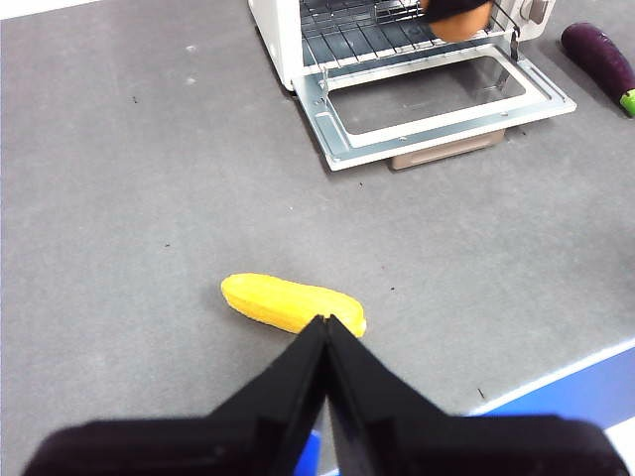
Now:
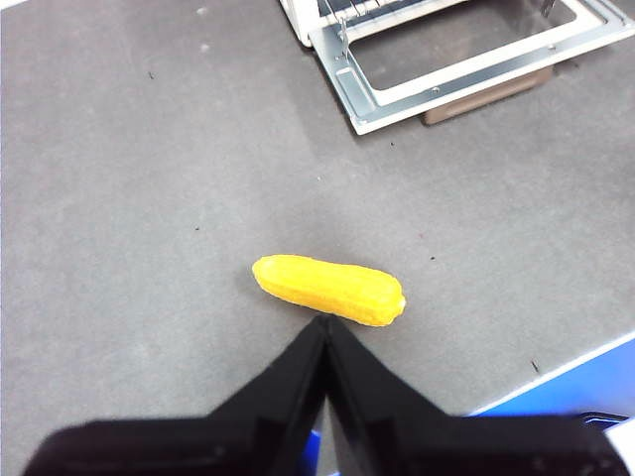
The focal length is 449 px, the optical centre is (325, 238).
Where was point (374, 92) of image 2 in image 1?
[348, 135]
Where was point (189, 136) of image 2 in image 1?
[167, 158]
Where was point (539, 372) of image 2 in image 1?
[485, 398]
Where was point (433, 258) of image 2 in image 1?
[393, 288]
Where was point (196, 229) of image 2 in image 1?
[167, 245]
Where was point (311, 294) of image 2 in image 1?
[277, 311]
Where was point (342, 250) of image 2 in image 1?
[309, 275]
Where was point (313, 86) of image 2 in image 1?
[291, 126]
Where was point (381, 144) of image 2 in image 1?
[351, 183]
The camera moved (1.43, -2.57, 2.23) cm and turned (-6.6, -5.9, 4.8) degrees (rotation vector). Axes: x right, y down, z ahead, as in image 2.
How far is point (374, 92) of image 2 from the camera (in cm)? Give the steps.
Same point in image 1: (348, 135)
Lens distortion: small
With the camera's turn undone = (348, 135) rotated by (6.6, 5.9, -4.8) degrees = (385, 74)
Disparity in y = 74 - 92 = -18 px
Pixels from centre = 74 - 238 = -164 px
Depth = (focal length × move down - pixels from centre × move ahead) / disparity = (449 × (-2.57) - (-164) × 2.23) / (-18) = (-1153.93 - (-365.72)) / (-18) = -788.21 / (-18) = 43.8 cm
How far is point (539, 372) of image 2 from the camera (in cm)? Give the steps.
Same point in image 1: (485, 398)
Lens distortion: small
With the camera's turn undone = (485, 398) rotated by (6.6, 5.9, -4.8) degrees = (544, 332)
Disparity in y = 332 - 372 = -40 px
Pixels from centre = 332 - 238 = 94 px
Depth = (focal length × move down - pixels from centre × move ahead) / disparity = (449 × (-2.57) - 94 × 2.23) / (-40) = (-1153.93 - 209.62) / (-40) = -1363.55 / (-40) = 34.1 cm
